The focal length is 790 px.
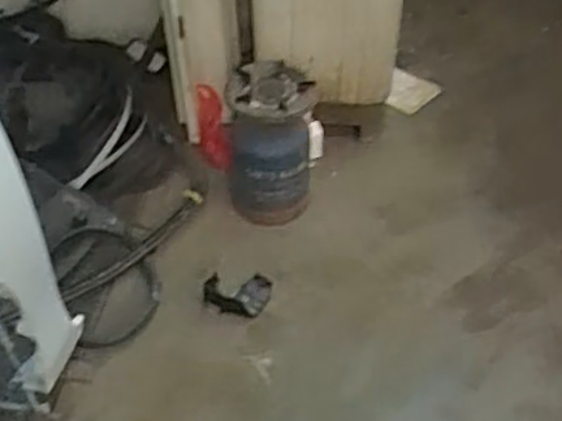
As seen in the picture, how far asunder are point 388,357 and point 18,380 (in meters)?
0.772

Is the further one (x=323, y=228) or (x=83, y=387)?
(x=323, y=228)

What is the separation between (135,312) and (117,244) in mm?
176

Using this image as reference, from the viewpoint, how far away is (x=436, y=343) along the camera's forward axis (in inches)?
69.56

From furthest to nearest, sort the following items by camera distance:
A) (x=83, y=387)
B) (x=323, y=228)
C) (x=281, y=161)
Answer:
(x=323, y=228) → (x=281, y=161) → (x=83, y=387)

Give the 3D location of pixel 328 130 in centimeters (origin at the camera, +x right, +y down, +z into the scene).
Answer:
(13.1, -22.2, 217.8)

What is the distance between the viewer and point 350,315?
1.831 metres

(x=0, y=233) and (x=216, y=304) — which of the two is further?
(x=216, y=304)

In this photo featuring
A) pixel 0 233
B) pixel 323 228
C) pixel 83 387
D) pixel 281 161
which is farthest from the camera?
pixel 323 228

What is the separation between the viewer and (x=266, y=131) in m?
1.786

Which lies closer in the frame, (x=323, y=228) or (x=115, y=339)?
(x=115, y=339)

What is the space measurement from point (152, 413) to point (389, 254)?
0.667 meters

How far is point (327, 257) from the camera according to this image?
6.310 ft

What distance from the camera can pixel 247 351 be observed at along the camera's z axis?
5.760 feet

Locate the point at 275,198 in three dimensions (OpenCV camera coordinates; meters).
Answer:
(-0.014, -0.031, 1.927)

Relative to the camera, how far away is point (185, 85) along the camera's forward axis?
2021 mm

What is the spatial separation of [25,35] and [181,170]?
0.751 metres

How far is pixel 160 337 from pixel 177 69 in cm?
71.5

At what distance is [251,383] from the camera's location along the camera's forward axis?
170.4cm

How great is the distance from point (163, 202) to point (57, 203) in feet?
0.824

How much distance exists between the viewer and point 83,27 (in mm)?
2405

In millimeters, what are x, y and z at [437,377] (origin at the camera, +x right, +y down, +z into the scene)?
(330, 350, 1704)

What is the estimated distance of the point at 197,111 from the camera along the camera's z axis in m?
2.091
